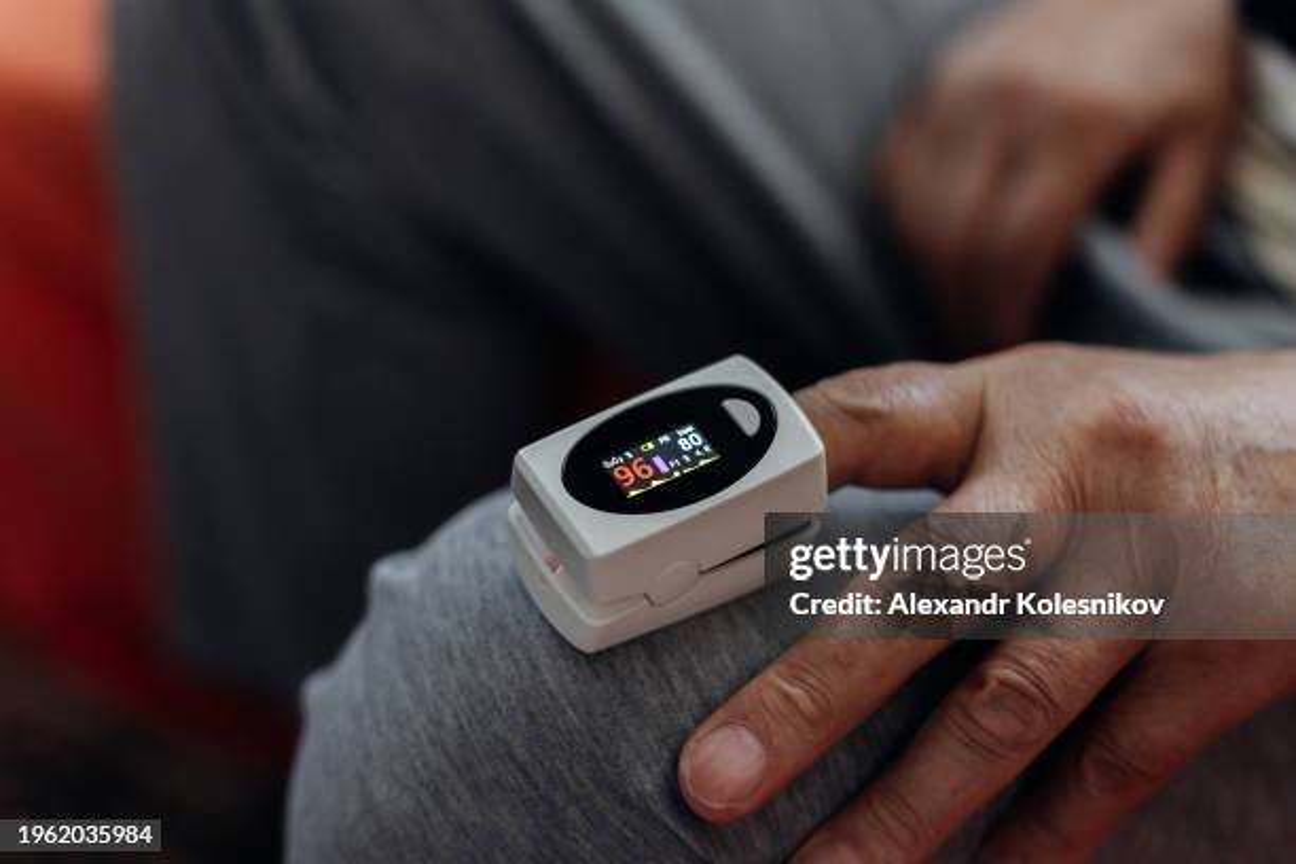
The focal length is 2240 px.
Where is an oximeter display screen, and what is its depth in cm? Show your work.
Position in the image: (659, 460)
Edges: (613, 477), (710, 443)
Apparent span = √((710 - 613)² + (477 - 443)²) = 103 px
Real span ≈ 1.9 cm
Distance from the camera = focal length · real span / apparent span = 2240 · 1.9 / 103 = 41.3 cm
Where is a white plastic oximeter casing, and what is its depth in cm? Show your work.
Position in the image: (661, 500)
Edges: (530, 589), (801, 411)
Apparent span = √((801 - 530)² + (589 - 411)²) = 324 px
Real span ≈ 5.9 cm
Distance from the camera = focal length · real span / apparent span = 2240 · 5.9 / 324 = 40.8 cm
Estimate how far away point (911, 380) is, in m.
0.433
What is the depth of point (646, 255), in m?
0.567
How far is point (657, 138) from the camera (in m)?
0.556
